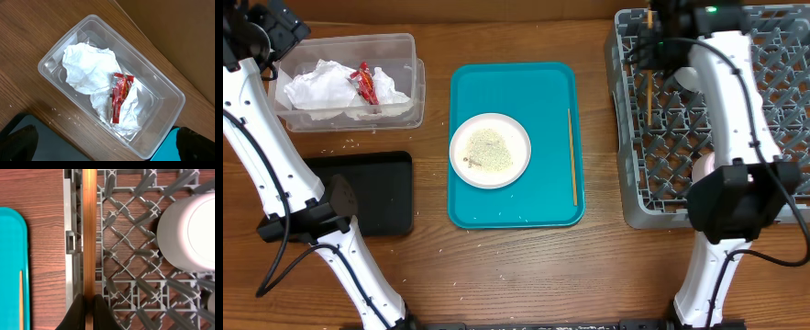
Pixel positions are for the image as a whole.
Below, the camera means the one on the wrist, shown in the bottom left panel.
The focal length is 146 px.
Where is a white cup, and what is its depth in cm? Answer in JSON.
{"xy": [197, 231], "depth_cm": 17.8}
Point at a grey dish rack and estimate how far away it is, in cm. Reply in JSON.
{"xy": [126, 236], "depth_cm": 26.7}
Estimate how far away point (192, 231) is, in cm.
17.9
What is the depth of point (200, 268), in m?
0.193
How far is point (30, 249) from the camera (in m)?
0.288
